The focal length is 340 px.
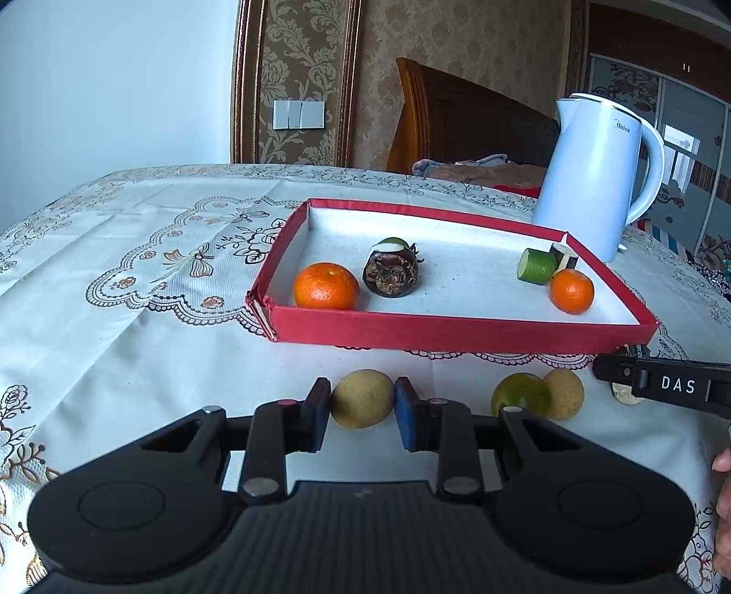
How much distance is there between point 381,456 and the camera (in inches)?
6.01

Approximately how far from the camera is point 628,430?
6.41 inches

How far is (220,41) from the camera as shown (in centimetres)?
67.4

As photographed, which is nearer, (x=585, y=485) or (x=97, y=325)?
(x=585, y=485)

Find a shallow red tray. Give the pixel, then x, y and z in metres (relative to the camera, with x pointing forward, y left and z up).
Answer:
(457,329), at (0.205, -0.059, -0.016)

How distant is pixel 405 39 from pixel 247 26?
687 mm

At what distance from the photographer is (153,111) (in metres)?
0.714

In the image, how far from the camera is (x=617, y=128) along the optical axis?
32.4 cm

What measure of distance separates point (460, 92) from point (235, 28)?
101.3 cm

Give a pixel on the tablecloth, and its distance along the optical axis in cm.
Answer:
(137, 275), 26.5 cm

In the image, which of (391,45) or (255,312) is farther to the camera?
(391,45)

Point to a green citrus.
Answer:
(520, 399)

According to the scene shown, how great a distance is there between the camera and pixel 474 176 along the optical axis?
114.1cm

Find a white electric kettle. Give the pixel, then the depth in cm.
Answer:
[594, 182], 37.5 cm

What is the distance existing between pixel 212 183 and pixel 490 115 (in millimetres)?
1492

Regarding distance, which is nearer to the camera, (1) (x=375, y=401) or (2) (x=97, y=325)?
(1) (x=375, y=401)

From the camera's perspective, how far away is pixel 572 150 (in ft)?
1.255

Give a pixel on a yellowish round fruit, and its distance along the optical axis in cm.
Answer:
[361,399], 14.0 cm

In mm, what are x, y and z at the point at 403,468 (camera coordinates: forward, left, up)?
(147, -20, -77)

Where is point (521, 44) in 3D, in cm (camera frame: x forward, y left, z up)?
(148.5, -99.2, 160.9)

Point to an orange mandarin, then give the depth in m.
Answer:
(326,286), 0.216 m

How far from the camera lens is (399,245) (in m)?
0.254

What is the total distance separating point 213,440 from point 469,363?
0.576 ft
